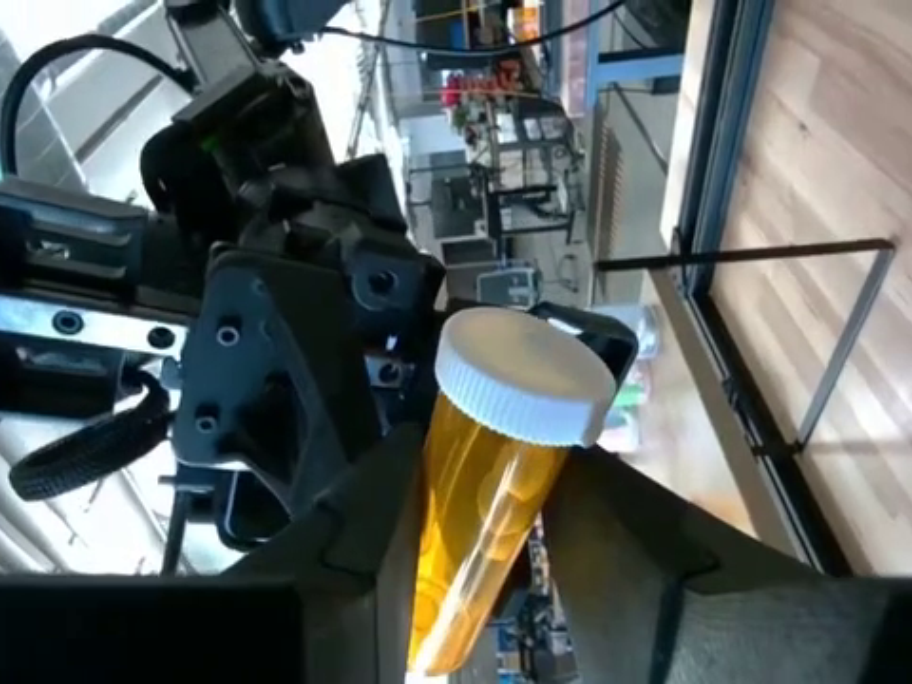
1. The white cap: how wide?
Approximately 25mm.
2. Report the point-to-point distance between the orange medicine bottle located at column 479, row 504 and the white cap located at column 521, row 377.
Approximately 21mm.
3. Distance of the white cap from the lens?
Approximately 85mm.
